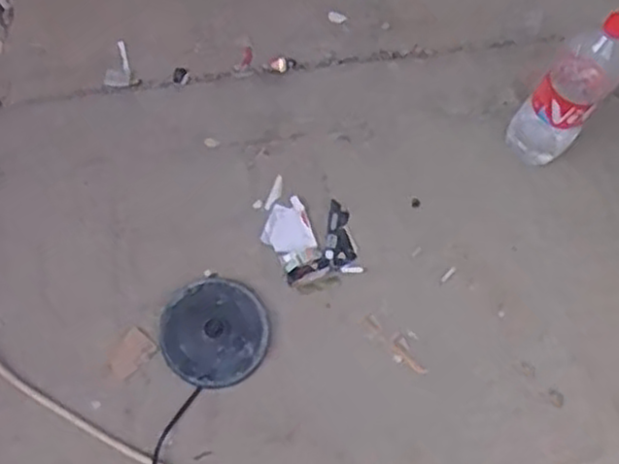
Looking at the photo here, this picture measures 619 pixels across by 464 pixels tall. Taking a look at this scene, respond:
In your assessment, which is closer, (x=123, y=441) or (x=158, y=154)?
(x=123, y=441)

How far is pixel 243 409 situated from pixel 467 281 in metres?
0.369

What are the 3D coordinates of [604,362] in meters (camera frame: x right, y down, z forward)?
(0.408, 0.180, 1.104)

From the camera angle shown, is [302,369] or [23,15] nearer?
[302,369]

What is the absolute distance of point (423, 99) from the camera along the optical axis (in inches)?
48.25

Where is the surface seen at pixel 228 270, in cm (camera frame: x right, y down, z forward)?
(-11.8, 5.5, 111.5)

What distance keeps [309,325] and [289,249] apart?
0.115 m

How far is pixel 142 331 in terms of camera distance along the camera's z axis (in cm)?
106.9

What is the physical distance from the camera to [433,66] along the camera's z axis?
4.112ft

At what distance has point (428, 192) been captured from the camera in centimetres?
118.0

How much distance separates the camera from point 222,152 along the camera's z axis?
1.183 metres

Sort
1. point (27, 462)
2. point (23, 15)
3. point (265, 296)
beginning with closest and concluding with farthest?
point (27, 462), point (265, 296), point (23, 15)

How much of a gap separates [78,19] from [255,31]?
0.974 feet

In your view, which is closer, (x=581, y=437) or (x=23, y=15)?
(x=581, y=437)

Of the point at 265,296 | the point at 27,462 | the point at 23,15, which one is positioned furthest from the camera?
the point at 23,15

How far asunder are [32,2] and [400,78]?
636mm

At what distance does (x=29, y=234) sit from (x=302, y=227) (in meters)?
0.402

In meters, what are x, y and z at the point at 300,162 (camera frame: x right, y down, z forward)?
(-0.014, -0.108, 1.186)

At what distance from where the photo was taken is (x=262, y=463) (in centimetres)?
102.6

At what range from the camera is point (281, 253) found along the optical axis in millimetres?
1131

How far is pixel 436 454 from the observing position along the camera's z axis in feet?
3.445

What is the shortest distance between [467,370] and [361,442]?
17.9 cm

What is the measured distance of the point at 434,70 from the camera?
4.103ft
